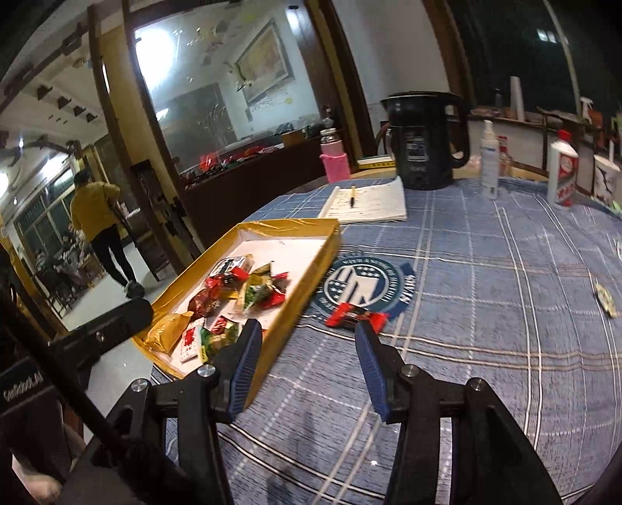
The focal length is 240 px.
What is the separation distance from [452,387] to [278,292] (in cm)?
25.8

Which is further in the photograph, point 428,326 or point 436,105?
point 436,105

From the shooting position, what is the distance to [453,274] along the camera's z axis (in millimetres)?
272

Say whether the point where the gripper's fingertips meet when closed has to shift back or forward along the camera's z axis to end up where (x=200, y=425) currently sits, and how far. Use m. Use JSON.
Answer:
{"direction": "back", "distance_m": 0.078}

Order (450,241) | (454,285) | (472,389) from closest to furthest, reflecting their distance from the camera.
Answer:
(472,389), (454,285), (450,241)

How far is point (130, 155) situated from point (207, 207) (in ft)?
1.995

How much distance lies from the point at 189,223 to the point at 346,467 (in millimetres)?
1436

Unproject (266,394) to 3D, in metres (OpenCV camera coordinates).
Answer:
(-0.042, 0.130, 0.208)

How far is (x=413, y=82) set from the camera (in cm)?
125.3

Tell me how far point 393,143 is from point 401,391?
57.8 centimetres

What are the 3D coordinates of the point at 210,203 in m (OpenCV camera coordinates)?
(-0.574, -0.347, 1.290)

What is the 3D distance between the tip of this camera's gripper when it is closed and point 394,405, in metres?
0.072

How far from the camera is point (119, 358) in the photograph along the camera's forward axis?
4.484 feet

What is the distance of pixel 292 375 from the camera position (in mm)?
221

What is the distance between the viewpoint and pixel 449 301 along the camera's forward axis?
0.241m

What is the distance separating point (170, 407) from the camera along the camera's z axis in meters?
0.062

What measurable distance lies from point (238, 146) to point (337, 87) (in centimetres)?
84.2

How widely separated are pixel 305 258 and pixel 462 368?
10.96 inches

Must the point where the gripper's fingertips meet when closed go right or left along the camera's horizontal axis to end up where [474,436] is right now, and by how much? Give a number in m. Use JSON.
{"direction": "right", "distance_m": 0.048}

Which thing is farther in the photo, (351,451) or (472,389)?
(351,451)

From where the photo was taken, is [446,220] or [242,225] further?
[242,225]

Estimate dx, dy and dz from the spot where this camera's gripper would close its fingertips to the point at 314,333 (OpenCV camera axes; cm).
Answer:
(0.6, 4.3, 13.2)

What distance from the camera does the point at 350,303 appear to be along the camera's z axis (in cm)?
28.5

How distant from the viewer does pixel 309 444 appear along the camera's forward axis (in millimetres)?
159

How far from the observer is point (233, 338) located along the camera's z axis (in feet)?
0.839

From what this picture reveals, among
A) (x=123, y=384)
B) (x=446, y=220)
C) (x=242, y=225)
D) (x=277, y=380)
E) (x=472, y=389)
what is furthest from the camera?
(x=123, y=384)

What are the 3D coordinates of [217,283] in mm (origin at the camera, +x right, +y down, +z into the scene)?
(-128, 30, 319)
